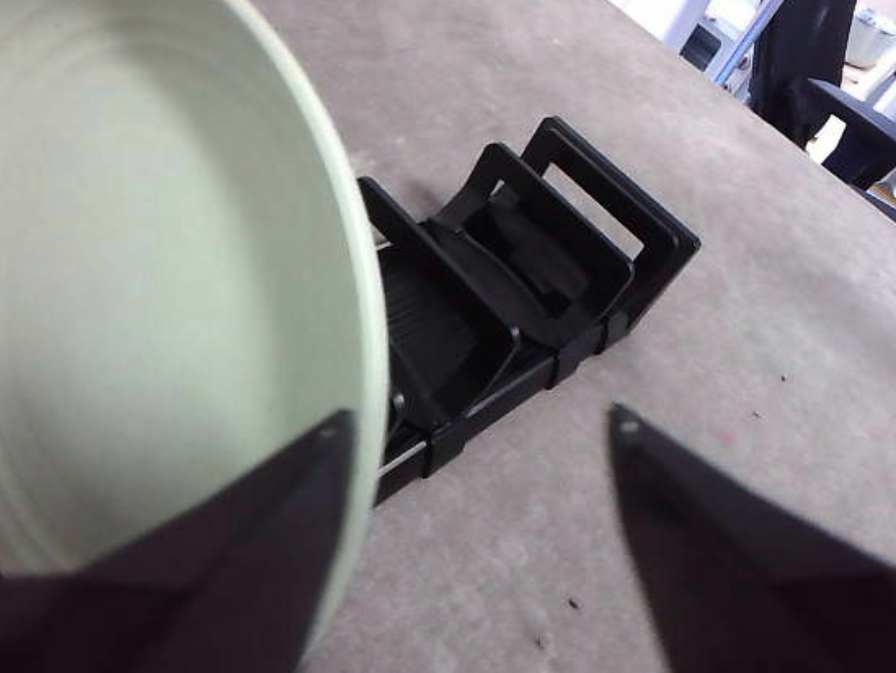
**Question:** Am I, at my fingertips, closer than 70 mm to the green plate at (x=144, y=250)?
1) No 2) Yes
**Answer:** 1)

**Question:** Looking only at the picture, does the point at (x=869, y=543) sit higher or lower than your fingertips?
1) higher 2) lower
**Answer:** 2)

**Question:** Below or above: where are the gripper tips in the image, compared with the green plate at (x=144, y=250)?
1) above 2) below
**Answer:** 2)

